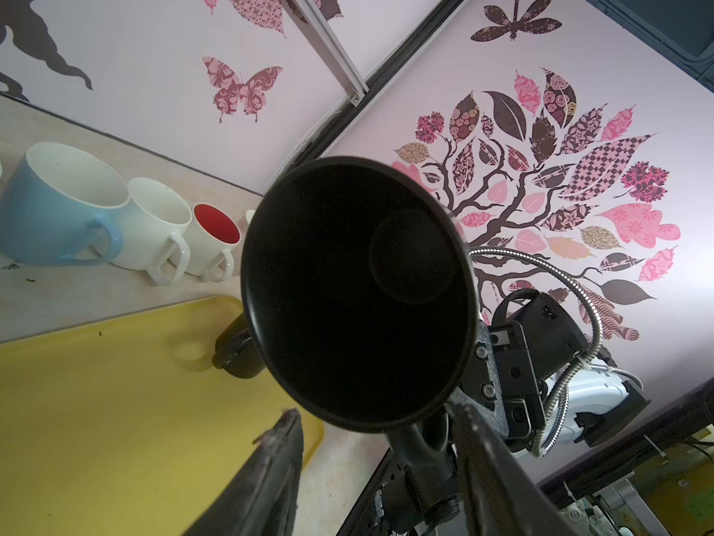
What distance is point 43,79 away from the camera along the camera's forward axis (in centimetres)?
48.7

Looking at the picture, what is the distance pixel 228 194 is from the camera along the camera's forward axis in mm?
769

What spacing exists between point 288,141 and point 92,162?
625mm

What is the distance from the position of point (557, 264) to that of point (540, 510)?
0.753 meters

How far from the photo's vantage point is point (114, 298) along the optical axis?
38.2cm

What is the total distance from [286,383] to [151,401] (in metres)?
0.307

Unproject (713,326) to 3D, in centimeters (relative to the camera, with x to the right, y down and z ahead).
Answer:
(71.0, 11.0, 55.2)

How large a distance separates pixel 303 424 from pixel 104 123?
62.2 centimetres

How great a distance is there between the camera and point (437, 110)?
810 mm

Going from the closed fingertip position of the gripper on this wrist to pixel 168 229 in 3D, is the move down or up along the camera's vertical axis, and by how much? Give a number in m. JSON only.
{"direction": "up", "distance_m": 0.095}

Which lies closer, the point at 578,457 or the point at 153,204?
the point at 153,204

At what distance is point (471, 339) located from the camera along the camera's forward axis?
0.296 ft

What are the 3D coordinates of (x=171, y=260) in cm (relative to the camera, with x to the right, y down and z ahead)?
(-27.7, -1.2, 46.9)

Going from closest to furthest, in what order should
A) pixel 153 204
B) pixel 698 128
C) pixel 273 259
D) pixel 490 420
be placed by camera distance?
pixel 273 259 < pixel 490 420 < pixel 153 204 < pixel 698 128

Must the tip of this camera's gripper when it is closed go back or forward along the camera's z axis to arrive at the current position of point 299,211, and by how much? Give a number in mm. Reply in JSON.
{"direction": "forward", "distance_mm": 29}

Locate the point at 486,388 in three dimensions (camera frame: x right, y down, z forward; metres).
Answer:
(0.080, 0.069, 0.181)

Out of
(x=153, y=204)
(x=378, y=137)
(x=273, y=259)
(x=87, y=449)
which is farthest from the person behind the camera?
(x=378, y=137)

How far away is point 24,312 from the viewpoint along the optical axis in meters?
0.307

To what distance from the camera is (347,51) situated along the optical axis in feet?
2.538

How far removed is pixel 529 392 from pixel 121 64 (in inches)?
29.31

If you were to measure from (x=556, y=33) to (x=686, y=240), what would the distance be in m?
0.542

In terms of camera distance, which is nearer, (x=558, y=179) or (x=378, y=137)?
(x=558, y=179)

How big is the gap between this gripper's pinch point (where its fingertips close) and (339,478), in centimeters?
44.9

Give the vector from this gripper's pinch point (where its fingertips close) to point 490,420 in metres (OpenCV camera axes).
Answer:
(0.070, 0.034, 0.071)

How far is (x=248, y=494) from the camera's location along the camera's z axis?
68 mm

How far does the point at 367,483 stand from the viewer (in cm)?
51.1

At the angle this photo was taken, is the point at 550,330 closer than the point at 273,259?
No
